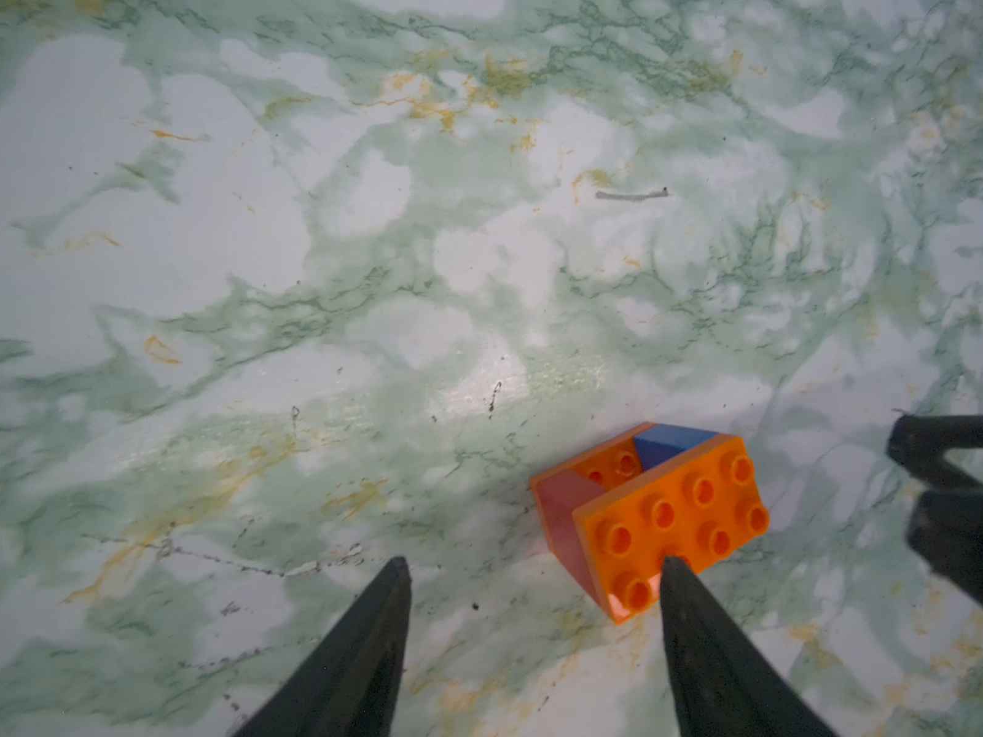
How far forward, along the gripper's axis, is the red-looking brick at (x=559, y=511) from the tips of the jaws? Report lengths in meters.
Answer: The remaining forward travel before the fingers are even with the red-looking brick at (x=559, y=511) is 0.046 m.
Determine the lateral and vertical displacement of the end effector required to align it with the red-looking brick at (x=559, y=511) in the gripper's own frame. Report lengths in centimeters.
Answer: The in-plane displacement from the gripper axis to the red-looking brick at (x=559, y=511) amounts to 1.2 cm right and 2.9 cm down.
